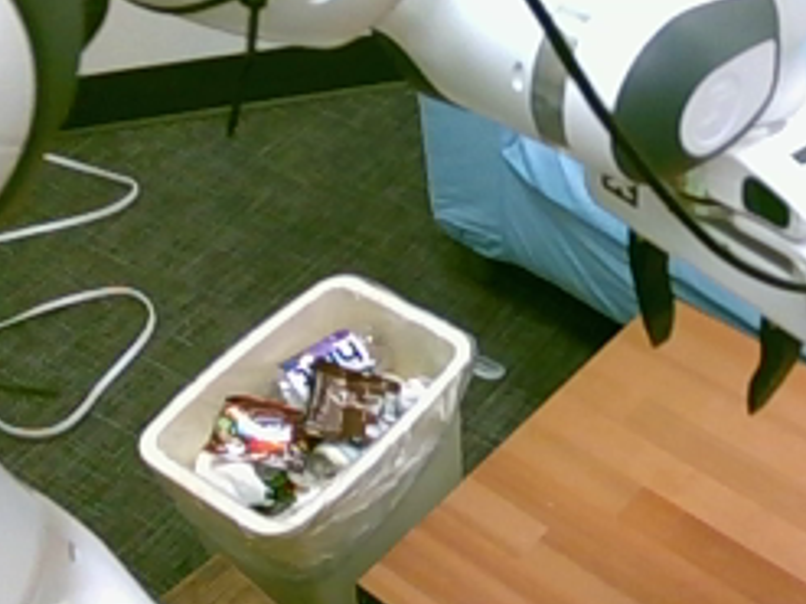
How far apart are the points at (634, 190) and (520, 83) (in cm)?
20.0
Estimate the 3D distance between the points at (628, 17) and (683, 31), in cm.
2.5
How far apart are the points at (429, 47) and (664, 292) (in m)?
0.274
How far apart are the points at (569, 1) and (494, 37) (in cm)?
4.1
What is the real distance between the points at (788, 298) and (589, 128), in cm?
19.1
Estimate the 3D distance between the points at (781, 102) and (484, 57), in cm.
16.0
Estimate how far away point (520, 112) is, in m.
0.605
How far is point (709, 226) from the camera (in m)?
0.737
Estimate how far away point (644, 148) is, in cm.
57.0
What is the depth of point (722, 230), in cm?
72.9
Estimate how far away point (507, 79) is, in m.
0.596
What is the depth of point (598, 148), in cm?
58.5
